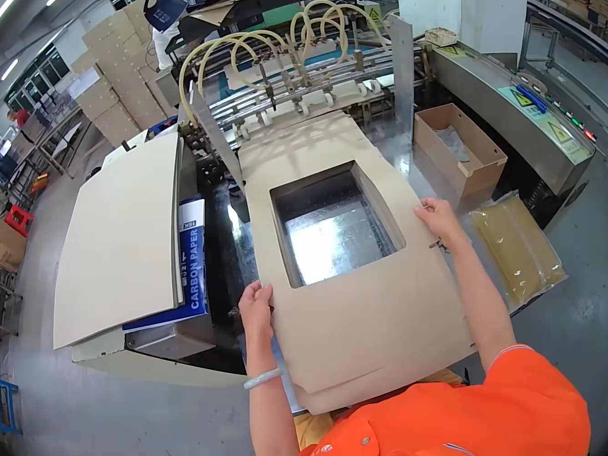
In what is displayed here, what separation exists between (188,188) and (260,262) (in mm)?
315

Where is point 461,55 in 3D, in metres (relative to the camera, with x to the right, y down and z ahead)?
(0.473, -0.526, 0.624)

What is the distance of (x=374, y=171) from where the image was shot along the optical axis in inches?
24.43

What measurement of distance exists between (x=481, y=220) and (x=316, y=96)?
0.614 m

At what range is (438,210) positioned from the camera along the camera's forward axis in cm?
47.2

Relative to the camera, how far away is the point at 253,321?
0.454m

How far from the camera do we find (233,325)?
2.054ft

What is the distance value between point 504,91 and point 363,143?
423mm

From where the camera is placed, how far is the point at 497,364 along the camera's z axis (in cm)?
26.5

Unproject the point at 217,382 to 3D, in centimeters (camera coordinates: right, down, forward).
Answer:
(-36.8, 64.8, 100.7)

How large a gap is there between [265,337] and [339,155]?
1.569 feet

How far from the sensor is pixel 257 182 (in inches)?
28.15

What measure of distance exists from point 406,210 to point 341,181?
28.6 centimetres

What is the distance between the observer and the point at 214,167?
0.966 m

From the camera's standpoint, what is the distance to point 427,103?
83.3 centimetres

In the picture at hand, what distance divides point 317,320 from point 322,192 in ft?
1.285

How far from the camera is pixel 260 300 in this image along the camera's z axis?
48.4 cm

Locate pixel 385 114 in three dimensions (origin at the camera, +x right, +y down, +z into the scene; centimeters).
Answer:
(28.4, -40.1, 89.4)
